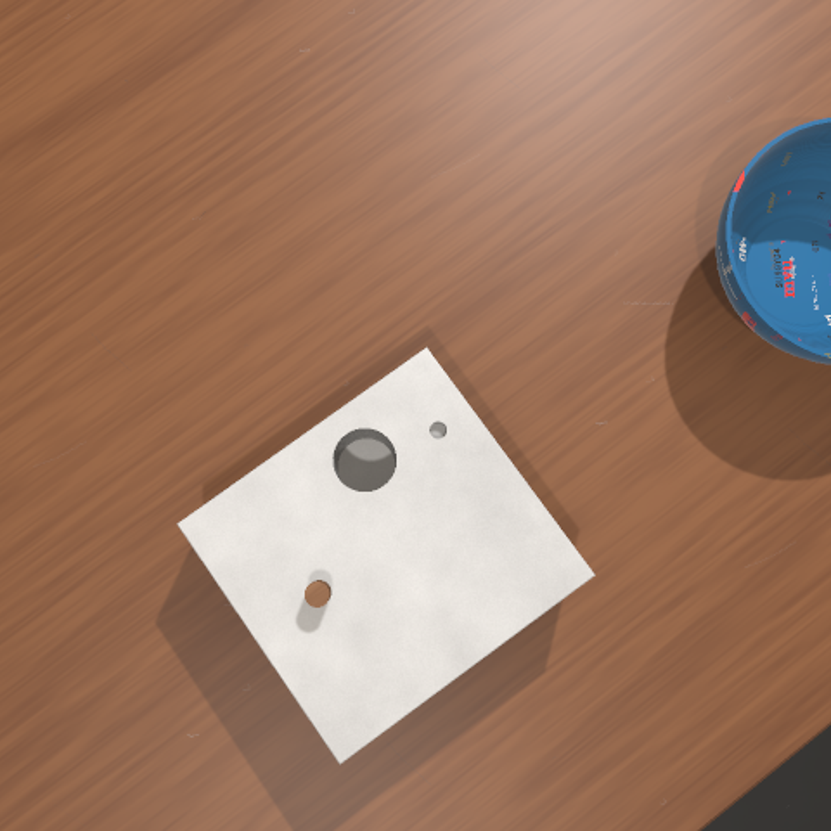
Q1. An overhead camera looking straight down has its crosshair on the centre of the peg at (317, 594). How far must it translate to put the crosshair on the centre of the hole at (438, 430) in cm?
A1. Approx. 8.6 cm.

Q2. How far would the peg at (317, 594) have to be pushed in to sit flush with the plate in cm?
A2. Approx. 1.2 cm.

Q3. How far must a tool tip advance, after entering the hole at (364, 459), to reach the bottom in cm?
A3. Approx. 4.2 cm.

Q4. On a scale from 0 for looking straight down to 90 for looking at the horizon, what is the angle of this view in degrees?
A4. Approx. 8°.

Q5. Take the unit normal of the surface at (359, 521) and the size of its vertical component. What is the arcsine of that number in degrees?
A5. Approx. 90°.

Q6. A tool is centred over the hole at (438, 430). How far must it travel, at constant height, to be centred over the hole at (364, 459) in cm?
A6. Approx. 3.4 cm.

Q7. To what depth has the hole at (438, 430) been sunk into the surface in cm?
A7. Approx. 0.4 cm.

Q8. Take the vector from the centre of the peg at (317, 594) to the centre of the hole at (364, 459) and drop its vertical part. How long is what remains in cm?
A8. Approx. 5.9 cm.

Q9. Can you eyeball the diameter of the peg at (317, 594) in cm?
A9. Approx. 1.0 cm.

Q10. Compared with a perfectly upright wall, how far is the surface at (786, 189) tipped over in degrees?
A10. Approx. 42°.

